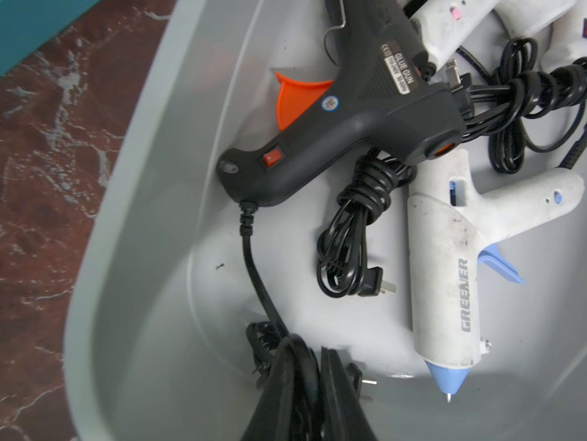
(1) Looking at this photo, is pixel (307, 40) or the black glue gun located at (374, 115) farther from where the picture was taken?
Solution: pixel (307, 40)
(2) What depth would a depth sensor at the camera report for pixel (524, 293)?
Solution: 20.2 centimetres
(3) Which of these two is further from the camera: the storage box located at (80, 305), pixel (452, 24)?
Solution: pixel (452, 24)
(4) Would you say pixel (32, 188) lies more than 10 centimetres from where the camera is?
Solution: yes
(5) How far off is the storage box located at (80, 305) from the black glue gun located at (374, 115)?
Solution: 15.4 centimetres
(6) Which has the larger distance to the camera, pixel (238, 58) or pixel (504, 356)?
Solution: pixel (504, 356)
(7) Please estimate how far pixel (504, 356) lies from pixel (22, 56).
Solution: 41.4 centimetres
(8) Pixel (238, 58) from pixel (452, 24), distance?
Solution: 13.9 centimetres
